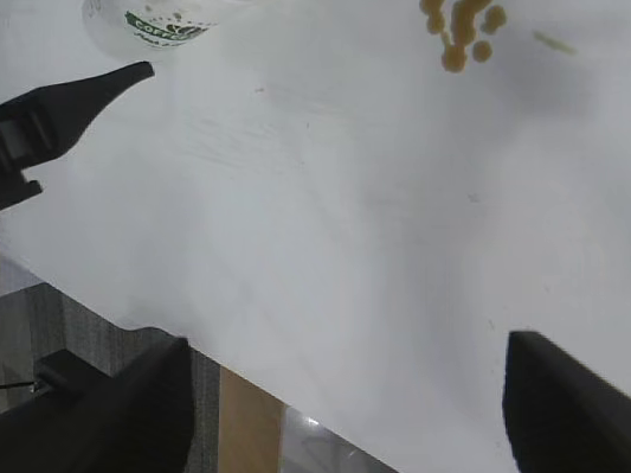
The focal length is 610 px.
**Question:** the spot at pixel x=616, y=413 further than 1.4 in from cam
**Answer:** Yes

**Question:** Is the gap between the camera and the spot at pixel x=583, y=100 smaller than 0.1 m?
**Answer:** No

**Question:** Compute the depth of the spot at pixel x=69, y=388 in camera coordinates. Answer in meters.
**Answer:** 0.530 m

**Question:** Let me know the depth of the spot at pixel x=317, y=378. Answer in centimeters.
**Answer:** 38.5 cm

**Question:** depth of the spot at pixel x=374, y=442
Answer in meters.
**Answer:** 0.370 m

